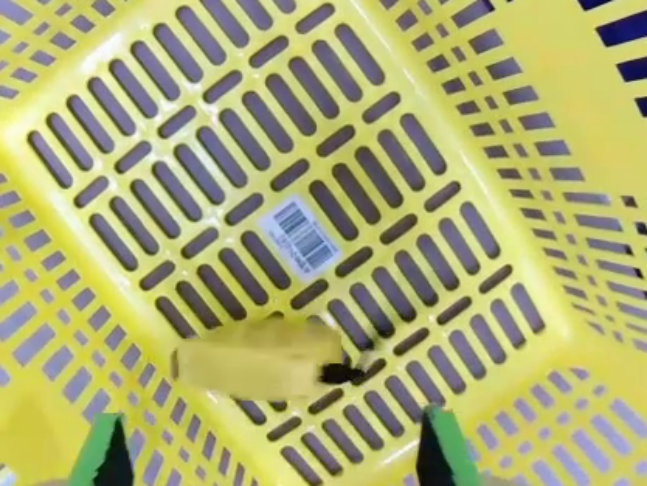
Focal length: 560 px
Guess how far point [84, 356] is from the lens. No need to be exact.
Point [84, 356] lies at roughly 22 cm from the camera.
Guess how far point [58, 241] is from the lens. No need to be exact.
Point [58, 241] lies at roughly 25 cm from the camera.
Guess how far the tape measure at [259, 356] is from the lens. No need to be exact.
The tape measure at [259, 356] lies at roughly 21 cm from the camera.
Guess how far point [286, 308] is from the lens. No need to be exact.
Point [286, 308] lies at roughly 28 cm from the camera.
